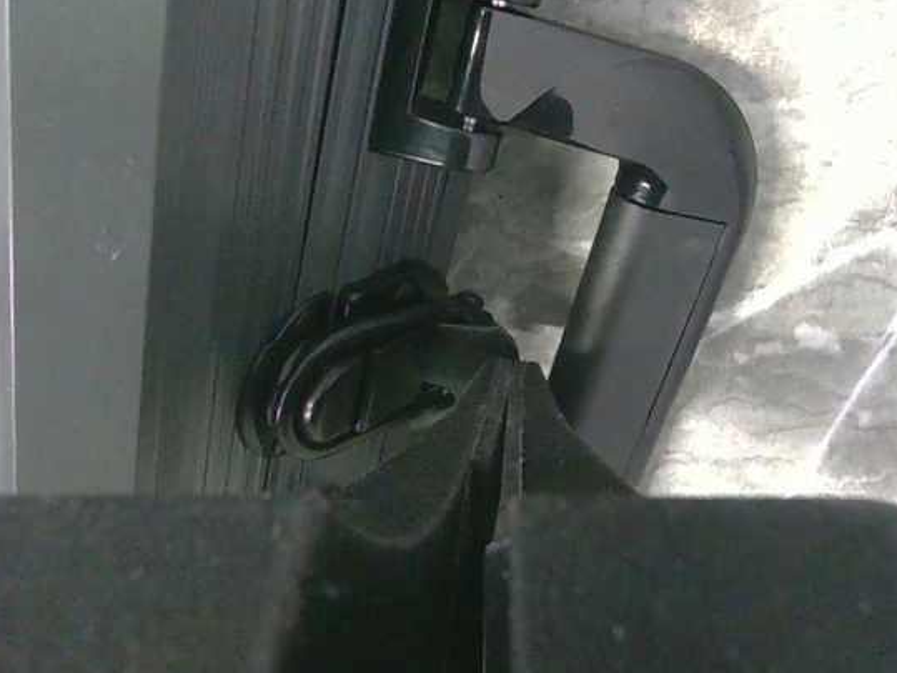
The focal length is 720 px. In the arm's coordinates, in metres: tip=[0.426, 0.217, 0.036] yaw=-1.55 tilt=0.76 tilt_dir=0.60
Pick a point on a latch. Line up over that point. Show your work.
Latch: pixel (343, 377)
Going straight down, the gripper lands at: (563, 339)
Offset right in the picture ≈ -0.014 m
Offset up in the picture ≈ 0.008 m (measured in the arm's xy plane; from this camera angle, the point appears below the landing spot)
Picture right, in the arm's axes = (cos(yaw), sin(yaw)) = (cos(-1.55), sin(-1.55)) = (0.021, -1.000)
Picture up, in the arm's axes = (-sin(yaw), cos(yaw)) = (1.000, 0.021)
Move = offset right × picture right + offset up × picture up = -0.014 × (0.021, -1.000) + 0.008 × (1.000, 0.021) = (0.008, 0.014) m
New position = tip + move = (0.426, 0.217) + (0.008, 0.014) = (0.434, 0.231) m
Distance to move = √(0.008² + 0.014²) = 0.016 m
Lined up already (within 0.02 m)? 0.016 < 0.02, so yes
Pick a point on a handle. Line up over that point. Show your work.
Handle: pixel (643, 305)
Going straight down, the gripper lands at: (563, 339)
Offset right in the picture ≈ 0.026 m
Offset up in the picture ≈ 0.016 m
Picture right, in the arm's axes = (cos(yaw), sin(yaw)) = (cos(-1.55), sin(-1.55)) = (0.021, -1.000)
Picture up, in the arm's axes = (-sin(yaw), cos(yaw)) = (1.000, 0.021)
Move = offset right × picture right + offset up × picture up = 0.026 × (0.021, -1.000) + 0.016 × (1.000, 0.021) = (0.017, -0.026) m
New position = tip + move = (0.426, 0.217) + (0.017, -0.026) = (0.443, 0.191) m
Distance to move = √(0.017² + (-0.026)²) = 0.031 m
Lined up already (within 0.02 m)? 0.031 ≥ 0.02, so no
